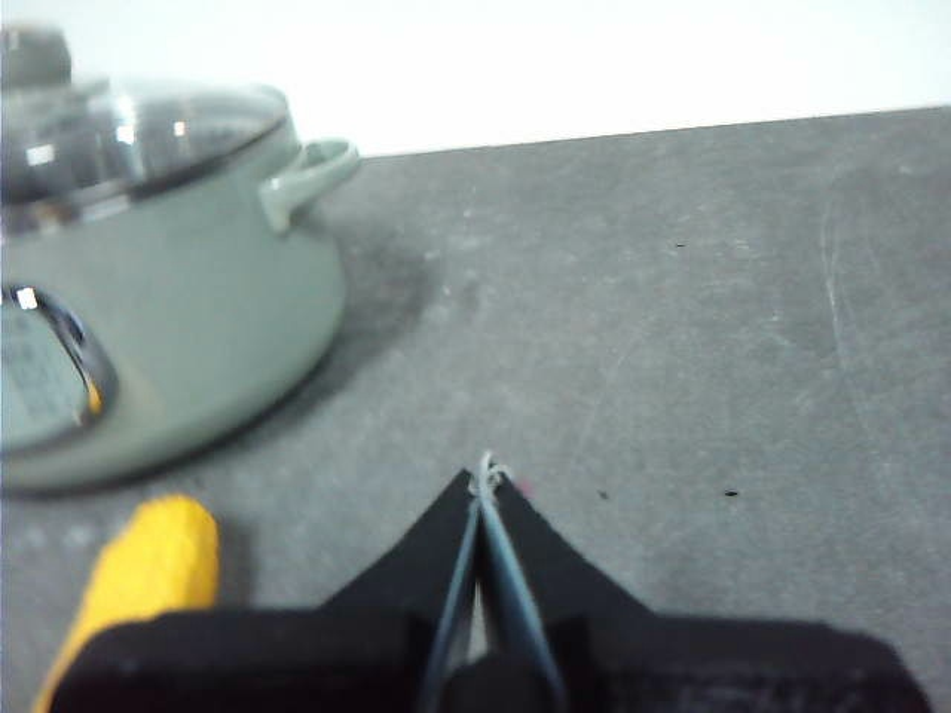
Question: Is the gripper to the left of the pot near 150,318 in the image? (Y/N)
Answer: N

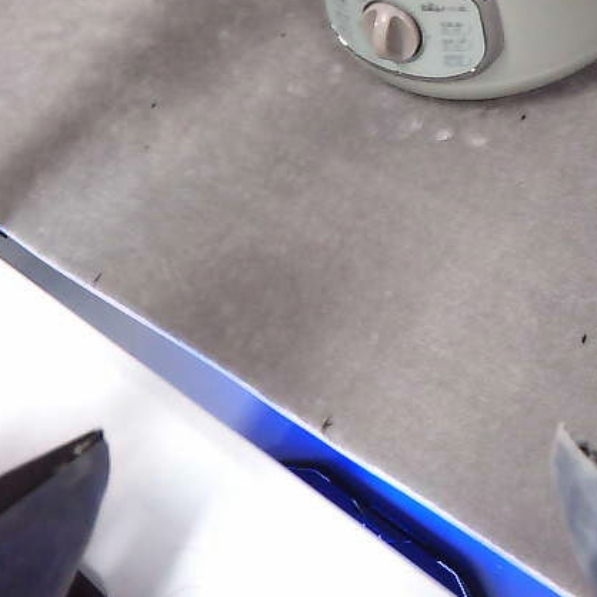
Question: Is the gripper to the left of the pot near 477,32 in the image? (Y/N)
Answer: Y

